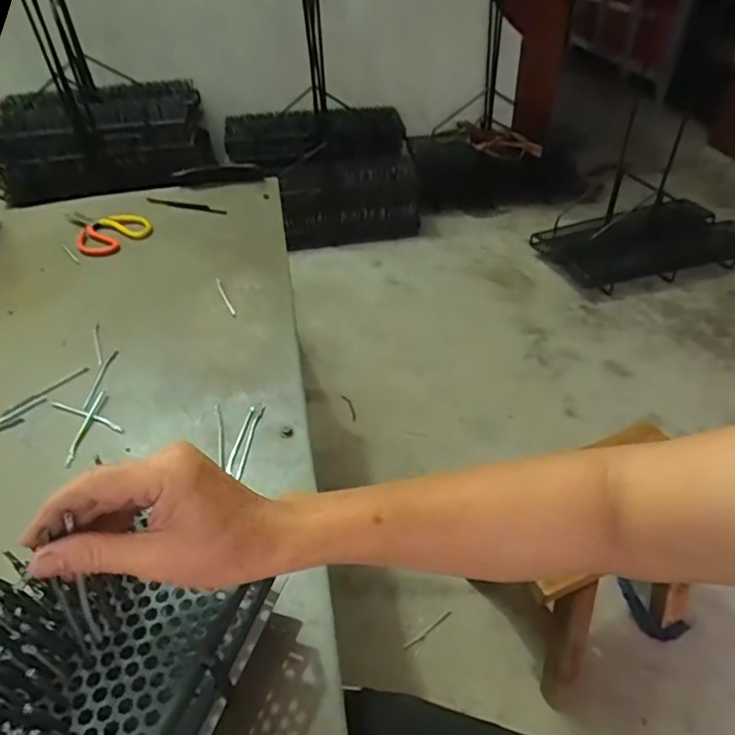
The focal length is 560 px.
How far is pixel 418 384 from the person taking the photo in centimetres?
143.0

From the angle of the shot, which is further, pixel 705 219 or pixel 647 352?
pixel 705 219

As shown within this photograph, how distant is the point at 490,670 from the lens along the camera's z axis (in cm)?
91.2

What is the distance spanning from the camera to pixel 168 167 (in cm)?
179.2

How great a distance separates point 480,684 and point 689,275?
146.2 cm

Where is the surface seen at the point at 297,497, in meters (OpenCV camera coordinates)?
(-0.042, 0.078, 0.333)

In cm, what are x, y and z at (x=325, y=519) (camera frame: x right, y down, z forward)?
(-2.4, 8.6, 31.3)

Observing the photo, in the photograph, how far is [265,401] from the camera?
24.67 inches

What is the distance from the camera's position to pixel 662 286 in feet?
5.768

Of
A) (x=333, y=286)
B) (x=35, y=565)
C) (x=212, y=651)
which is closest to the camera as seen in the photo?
(x=35, y=565)

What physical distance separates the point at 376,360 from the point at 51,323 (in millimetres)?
889

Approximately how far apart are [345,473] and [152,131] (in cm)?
122.8

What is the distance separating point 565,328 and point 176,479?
152.8 centimetres

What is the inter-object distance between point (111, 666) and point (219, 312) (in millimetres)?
492

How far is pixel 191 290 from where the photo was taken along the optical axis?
0.781m

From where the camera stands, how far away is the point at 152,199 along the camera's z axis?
1.042 m

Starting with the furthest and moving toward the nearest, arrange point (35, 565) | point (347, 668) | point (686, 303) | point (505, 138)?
point (505, 138) → point (686, 303) → point (347, 668) → point (35, 565)

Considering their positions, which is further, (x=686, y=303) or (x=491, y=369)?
(x=686, y=303)

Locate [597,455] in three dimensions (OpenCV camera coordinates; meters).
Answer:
(0.147, 0.056, 0.354)

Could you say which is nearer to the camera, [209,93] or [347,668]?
[347,668]

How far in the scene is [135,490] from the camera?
0.276 metres

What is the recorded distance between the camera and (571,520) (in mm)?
337

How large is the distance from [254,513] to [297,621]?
0.186m
